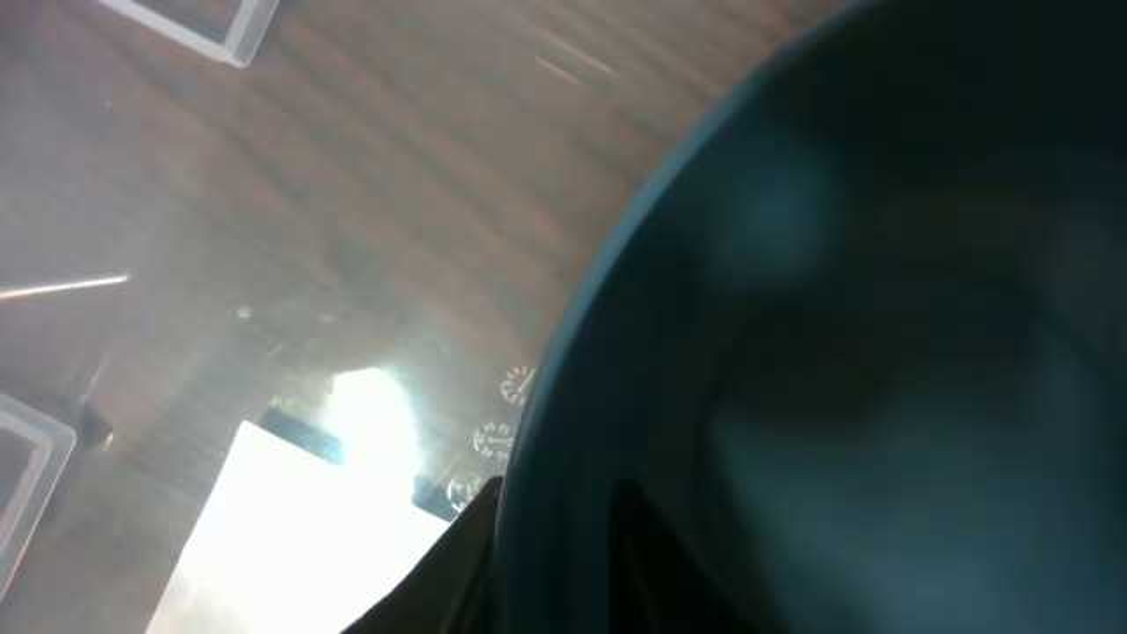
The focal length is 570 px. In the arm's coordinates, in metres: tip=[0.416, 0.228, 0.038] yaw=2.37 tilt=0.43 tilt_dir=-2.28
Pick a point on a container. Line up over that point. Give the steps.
Container: pixel (37, 439)
Going straight down, the gripper lands at: (563, 462)
Offset right in the image ≈ -0.131 m
Offset up in the image ≈ 0.003 m
Image right, in the arm's axes = (cos(yaw), sin(yaw)) = (cos(2.37), sin(2.37)) = (-0.717, 0.697)
Image up, in the arm's axes = (-sin(yaw), cos(yaw)) = (-0.697, -0.717)
Move = offset right × image right + offset up × image up = -0.131 × (-0.717, 0.697) + 0.003 × (-0.697, -0.717) = (0.092, -0.093) m
Goal = tip + move = (0.416, 0.228) + (0.092, -0.093) = (0.508, 0.135) m
Length of the move = √(0.092² + (-0.093)²) = 0.131 m
Lined up before moving (within 0.02 m)? 0.131 ≥ 0.02, so no
